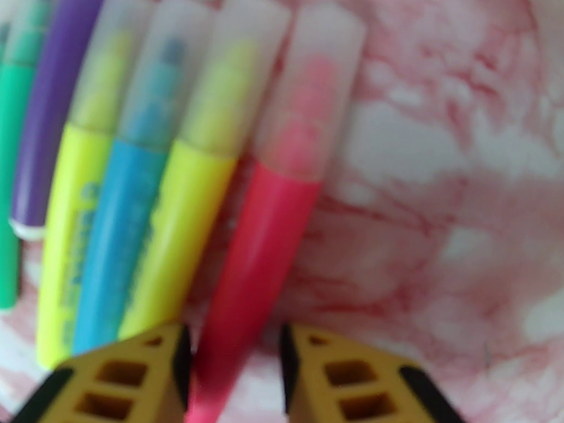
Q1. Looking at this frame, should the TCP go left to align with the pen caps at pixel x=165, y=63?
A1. Yes.

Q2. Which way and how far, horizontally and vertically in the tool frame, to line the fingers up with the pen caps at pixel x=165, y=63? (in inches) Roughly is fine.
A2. left by 1, up by 3

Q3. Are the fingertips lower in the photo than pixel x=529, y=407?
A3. No.

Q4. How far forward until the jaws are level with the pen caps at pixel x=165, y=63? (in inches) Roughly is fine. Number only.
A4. 1

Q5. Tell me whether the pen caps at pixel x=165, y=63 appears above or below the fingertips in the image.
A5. Above.

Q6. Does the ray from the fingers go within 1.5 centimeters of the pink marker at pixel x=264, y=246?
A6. No.

